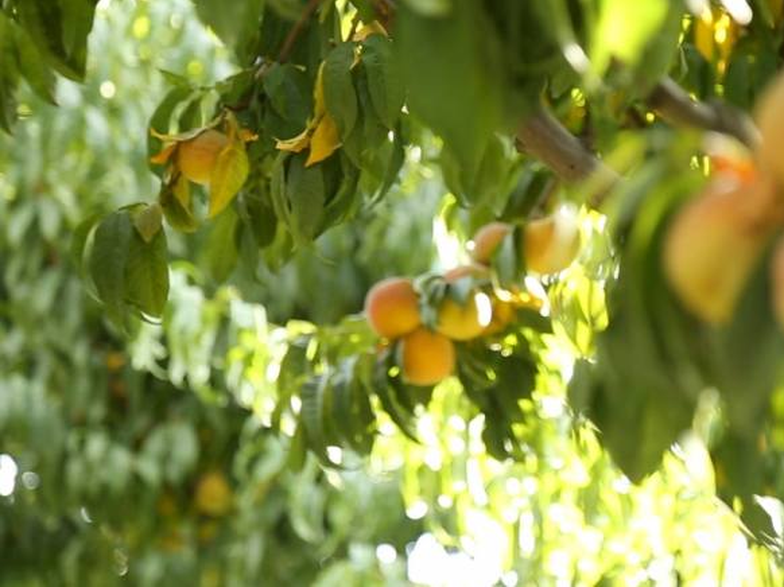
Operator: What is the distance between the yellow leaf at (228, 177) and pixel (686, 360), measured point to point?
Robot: The distance is about 4.0 ft.
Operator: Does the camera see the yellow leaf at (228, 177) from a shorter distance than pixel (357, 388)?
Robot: Yes.
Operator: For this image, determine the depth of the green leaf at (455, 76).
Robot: It's 4.8 ft away.
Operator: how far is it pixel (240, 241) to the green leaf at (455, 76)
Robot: Just about 4.6 ft.
